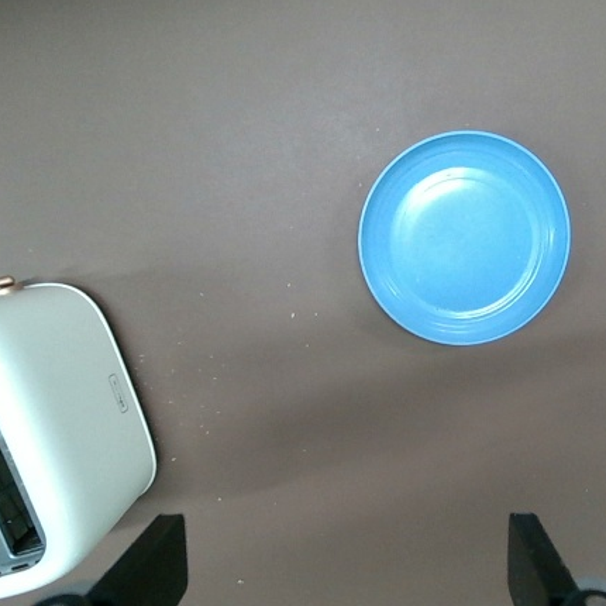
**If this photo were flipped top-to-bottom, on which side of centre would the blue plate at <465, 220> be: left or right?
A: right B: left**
A

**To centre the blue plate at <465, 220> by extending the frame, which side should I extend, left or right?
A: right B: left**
A

